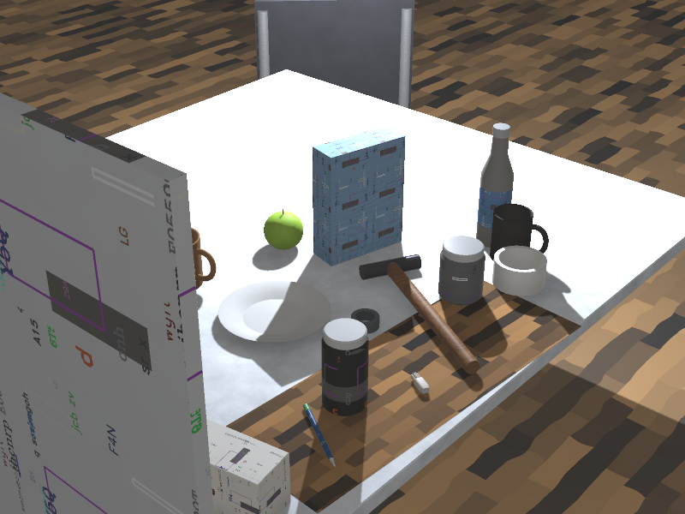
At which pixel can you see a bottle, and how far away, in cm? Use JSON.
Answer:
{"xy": [494, 182], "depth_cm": 187.8}

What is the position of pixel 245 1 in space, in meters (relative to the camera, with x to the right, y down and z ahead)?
(-0.520, -1.368, 5.591)

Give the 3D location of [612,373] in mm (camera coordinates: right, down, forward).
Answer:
(708, 304, 2740)

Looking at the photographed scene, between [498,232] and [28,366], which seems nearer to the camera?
[28,366]

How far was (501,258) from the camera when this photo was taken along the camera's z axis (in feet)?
6.05

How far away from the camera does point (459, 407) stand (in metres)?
1.54

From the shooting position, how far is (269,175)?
220.9 centimetres

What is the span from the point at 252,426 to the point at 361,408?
0.16 meters

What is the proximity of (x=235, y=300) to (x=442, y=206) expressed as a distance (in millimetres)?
527

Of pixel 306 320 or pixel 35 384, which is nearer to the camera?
pixel 35 384

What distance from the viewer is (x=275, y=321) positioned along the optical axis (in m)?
1.72

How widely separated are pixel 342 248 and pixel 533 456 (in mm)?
876

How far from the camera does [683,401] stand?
263.9cm

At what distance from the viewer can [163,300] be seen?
3.176 feet

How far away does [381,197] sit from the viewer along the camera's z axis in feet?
6.18

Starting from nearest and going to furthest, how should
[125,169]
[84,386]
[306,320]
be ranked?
[125,169], [84,386], [306,320]

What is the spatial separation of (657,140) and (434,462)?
209.2cm

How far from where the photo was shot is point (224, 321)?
170.2 cm
